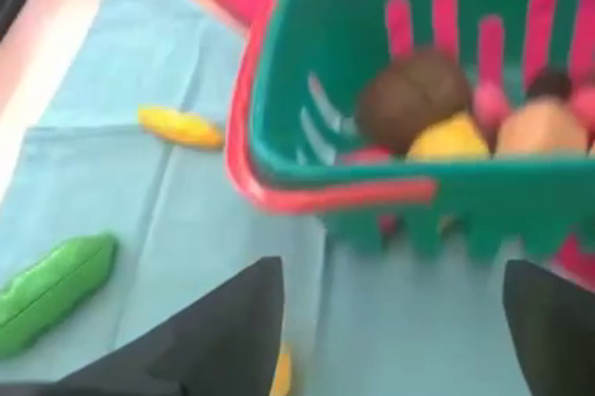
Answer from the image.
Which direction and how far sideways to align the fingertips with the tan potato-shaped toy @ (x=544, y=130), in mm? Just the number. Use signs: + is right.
82
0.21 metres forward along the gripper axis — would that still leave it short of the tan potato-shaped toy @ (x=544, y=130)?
nope
